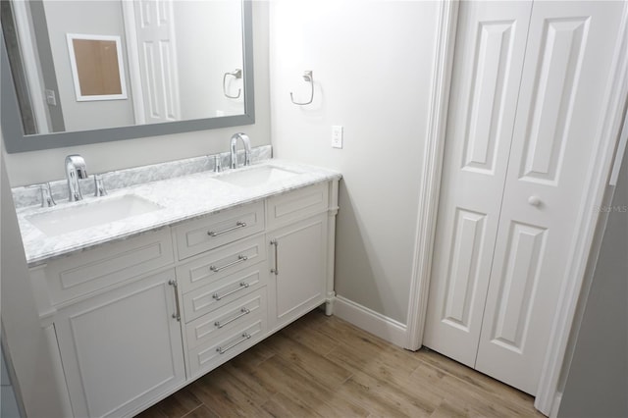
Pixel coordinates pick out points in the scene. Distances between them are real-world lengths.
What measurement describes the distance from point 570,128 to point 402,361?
4.48ft

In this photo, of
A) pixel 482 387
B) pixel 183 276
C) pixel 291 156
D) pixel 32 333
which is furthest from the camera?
pixel 291 156

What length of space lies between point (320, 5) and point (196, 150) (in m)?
1.01

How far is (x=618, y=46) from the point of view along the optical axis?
1.46 m

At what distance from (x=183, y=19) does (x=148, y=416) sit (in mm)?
1891

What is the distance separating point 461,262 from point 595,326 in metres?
1.39

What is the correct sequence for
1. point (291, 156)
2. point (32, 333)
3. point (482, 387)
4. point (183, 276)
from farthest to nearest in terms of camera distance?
point (291, 156), point (482, 387), point (183, 276), point (32, 333)

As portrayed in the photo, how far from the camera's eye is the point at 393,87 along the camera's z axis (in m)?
2.07

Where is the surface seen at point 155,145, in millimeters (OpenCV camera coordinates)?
(-788, -315, 2129)

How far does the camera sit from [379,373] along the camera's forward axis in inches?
84.9

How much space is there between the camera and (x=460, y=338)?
2.18m

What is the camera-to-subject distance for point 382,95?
6.96 ft

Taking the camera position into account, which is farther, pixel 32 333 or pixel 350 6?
pixel 350 6

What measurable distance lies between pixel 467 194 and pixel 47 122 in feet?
6.07

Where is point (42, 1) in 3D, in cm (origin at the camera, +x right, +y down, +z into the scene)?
(-106, -81, 168)

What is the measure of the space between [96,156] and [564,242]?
6.72ft

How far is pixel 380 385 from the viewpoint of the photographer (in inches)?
81.9

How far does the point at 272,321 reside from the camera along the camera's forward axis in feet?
7.41

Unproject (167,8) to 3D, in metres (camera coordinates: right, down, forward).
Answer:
(-0.71, -0.98, 2.08)

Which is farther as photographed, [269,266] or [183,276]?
[269,266]

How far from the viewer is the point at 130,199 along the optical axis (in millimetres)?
1948

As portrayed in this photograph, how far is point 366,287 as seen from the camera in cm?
246
